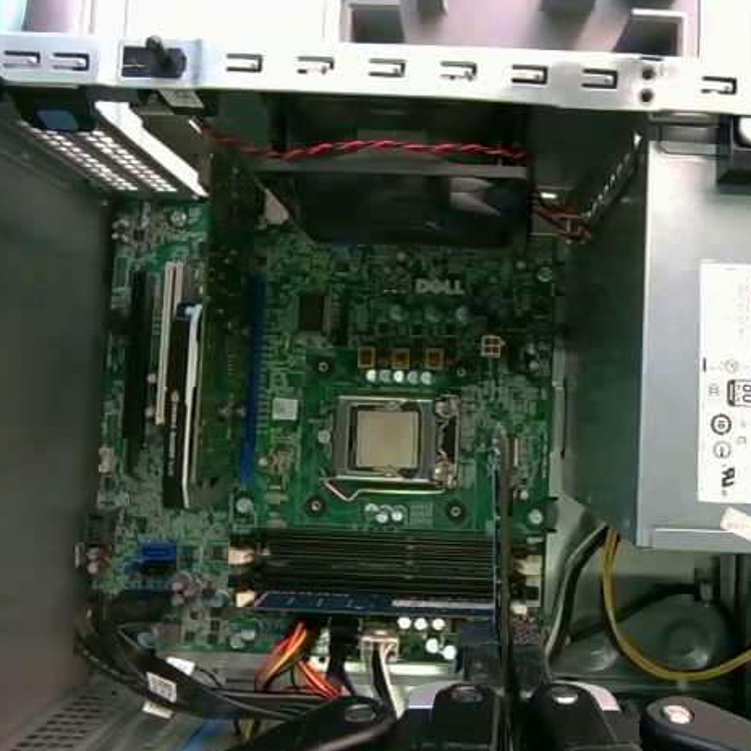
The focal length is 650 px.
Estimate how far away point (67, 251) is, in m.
0.318
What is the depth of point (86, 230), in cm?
33.2
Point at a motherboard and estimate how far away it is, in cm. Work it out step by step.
Pixel: (326, 431)
Edge pixels: (106, 397), (549, 439)
Span in pixels = sqrt((549 - 106)^2 + (439 - 397)^2) = 445 px
Real span: about 24.1 cm
Distance from the camera = focal length * real span / span in pixels = 650 * 24.1 / 445 = 35.2 cm
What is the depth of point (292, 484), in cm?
34.5
